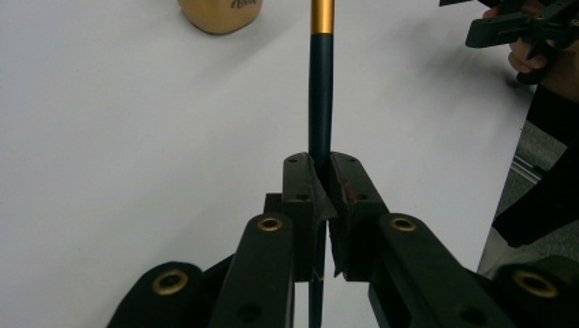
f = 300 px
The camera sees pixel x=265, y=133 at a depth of 251 millimeters.
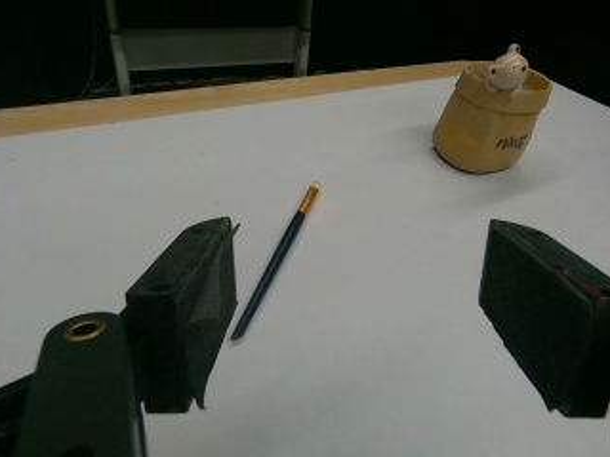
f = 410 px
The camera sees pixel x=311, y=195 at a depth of 306 millimeters.
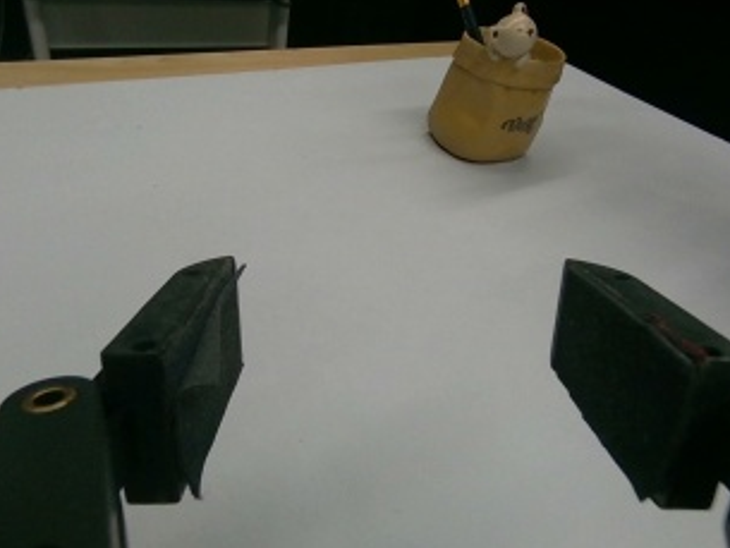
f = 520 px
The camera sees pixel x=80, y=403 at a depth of 65 millimeters.
